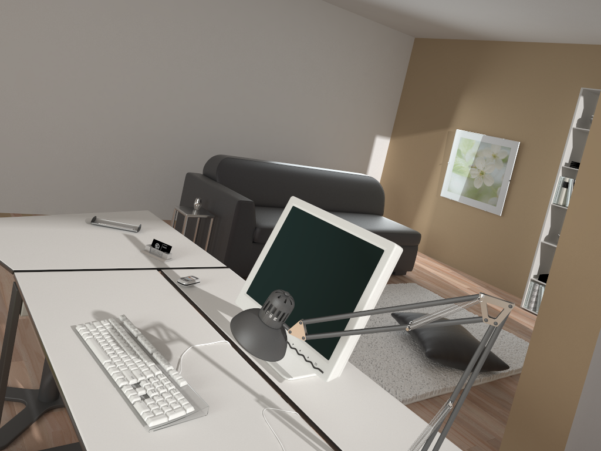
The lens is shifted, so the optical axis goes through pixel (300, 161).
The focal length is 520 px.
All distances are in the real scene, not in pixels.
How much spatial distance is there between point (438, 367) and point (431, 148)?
11.8 ft

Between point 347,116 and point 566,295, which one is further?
point 347,116

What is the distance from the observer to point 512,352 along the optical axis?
371 centimetres

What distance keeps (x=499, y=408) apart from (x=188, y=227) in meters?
2.64

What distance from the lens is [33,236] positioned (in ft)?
6.57

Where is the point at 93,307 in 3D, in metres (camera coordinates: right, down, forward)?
(-0.62, 0.44, 1.54)

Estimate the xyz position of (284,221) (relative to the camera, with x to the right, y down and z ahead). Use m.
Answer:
(-0.05, 0.19, 1.64)

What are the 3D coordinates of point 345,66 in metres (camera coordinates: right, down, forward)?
(0.55, -1.15, 6.21)

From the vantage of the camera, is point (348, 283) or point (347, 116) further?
point (347, 116)

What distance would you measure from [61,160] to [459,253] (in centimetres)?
429

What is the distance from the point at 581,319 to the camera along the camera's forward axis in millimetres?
2141

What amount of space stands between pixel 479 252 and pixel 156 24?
4.13 metres

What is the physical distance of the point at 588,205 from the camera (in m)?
2.17

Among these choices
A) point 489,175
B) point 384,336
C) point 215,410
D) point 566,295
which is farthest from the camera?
point 489,175

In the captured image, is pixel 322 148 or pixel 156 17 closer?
pixel 156 17

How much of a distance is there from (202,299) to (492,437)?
1.81 m

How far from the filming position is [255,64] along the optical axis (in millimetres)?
5471

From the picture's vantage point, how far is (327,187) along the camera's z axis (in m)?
5.12

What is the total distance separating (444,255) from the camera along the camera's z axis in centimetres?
607

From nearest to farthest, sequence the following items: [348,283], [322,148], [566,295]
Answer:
[348,283] → [566,295] → [322,148]

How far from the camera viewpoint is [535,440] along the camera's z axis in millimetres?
2232

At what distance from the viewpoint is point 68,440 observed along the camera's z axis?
6.39 ft

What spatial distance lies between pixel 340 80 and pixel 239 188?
2342 mm
